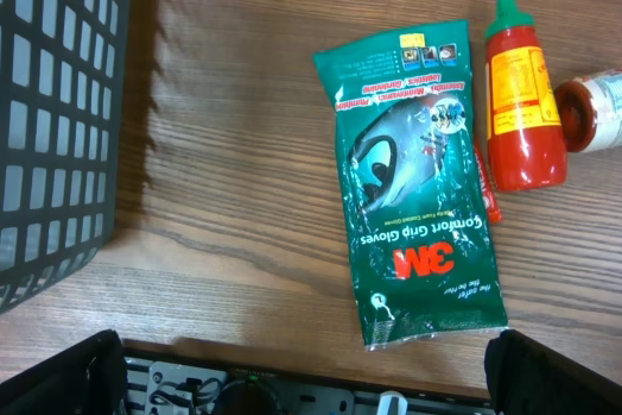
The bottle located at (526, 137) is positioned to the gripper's right.
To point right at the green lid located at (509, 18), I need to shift 17 cm right and 8 cm up.
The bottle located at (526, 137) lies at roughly 32 cm from the camera.
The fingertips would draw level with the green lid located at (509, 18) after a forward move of 31 cm.
